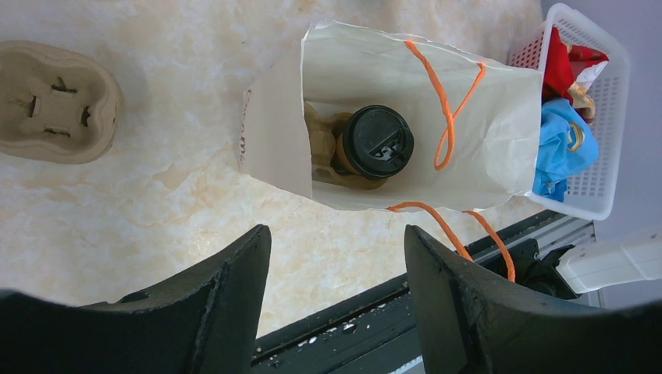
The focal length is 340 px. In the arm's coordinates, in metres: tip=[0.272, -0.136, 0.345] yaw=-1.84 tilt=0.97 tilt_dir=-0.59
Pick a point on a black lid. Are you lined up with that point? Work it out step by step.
Black lid: at (378, 138)
Going straight down, the gripper lands at: (232, 208)
Gap right in the picture ≈ 0.147 m
Gap up in the picture ≈ 0.084 m
Picture right, in the arm's axes = (cos(yaw), sin(yaw)) = (cos(-1.84), sin(-1.84)) = (-0.266, -0.964)
Picture up, in the arm's axes = (-sin(yaw), cos(yaw)) = (0.964, -0.266)
Move = gap right * picture right + gap up * picture up = 0.147 * (-0.266, -0.964) + 0.084 * (0.964, -0.266) = (0.042, -0.164) m
New position = tip + move = (0.272, -0.136) + (0.042, -0.164) = (0.314, -0.300) m
Distance to move = sqrt(0.042^2 + (-0.164)^2) = 0.169 m
Lined up (within 0.02 m)? 0.169 >= 0.02, so no
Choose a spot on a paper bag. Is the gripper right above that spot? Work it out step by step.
Paper bag: at (352, 69)
Going straight down, the gripper lands at: (232, 208)
Gap right in the picture ≈ 0.090 m
Gap up in the picture ≈ 0.141 m
Picture right, in the arm's axes = (cos(yaw), sin(yaw)) = (cos(-1.84), sin(-1.84)) = (-0.266, -0.964)
Picture up, in the arm's axes = (-sin(yaw), cos(yaw)) = (0.964, -0.266)
Move = gap right * picture right + gap up * picture up = 0.090 * (-0.266, -0.964) + 0.141 * (0.964, -0.266) = (0.112, -0.124) m
New position = tip + move = (0.272, -0.136) + (0.112, -0.124) = (0.384, -0.260) m
Distance to move = sqrt(0.112^2 + (-0.124)^2) = 0.167 m
Lined up (within 0.02 m)? 0.167 >= 0.02, so no
